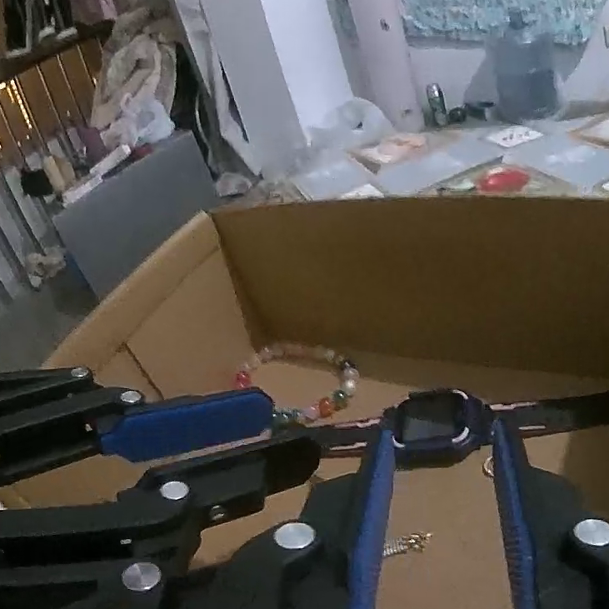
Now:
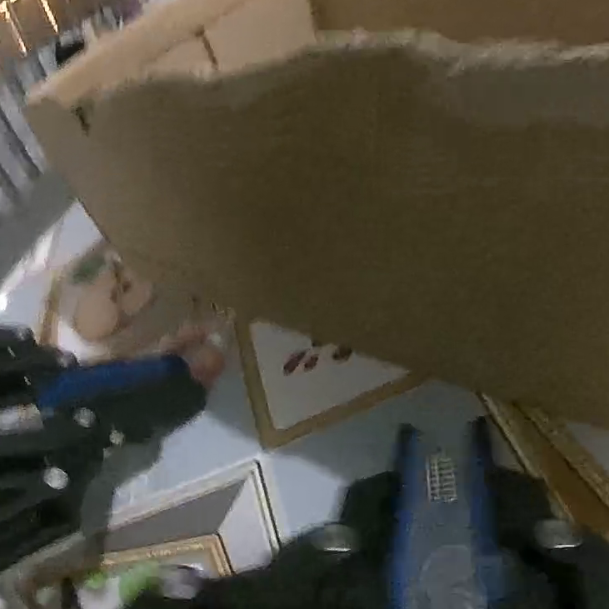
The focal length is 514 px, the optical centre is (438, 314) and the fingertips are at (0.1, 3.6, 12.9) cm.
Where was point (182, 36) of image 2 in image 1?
[105, 352]
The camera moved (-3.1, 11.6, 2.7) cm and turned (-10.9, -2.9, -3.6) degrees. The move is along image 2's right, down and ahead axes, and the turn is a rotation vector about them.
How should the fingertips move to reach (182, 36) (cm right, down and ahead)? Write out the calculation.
Match in image 1: (105, 352)
Lens distortion: too large to triangulate
Depth by eye ≈ 22.5 cm
Right of the camera ≈ -14.0 cm
Down from the camera ≈ -15.2 cm
From the fingertips = (right, down, depth) - fingertips = (-14.0, -15.2, 22.5) - (0.1, 3.6, 12.9) = (-14.1, -18.8, 9.6) cm
If I closed now, would that point be between the fingertips? no
